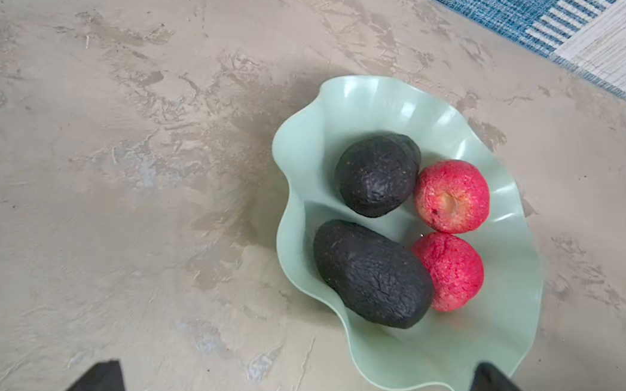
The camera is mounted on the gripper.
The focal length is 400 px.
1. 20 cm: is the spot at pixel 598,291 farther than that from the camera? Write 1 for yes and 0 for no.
1
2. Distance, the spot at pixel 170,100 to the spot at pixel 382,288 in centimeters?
20.9 cm
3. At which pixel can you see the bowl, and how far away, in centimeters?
511,356, 28.6 cm
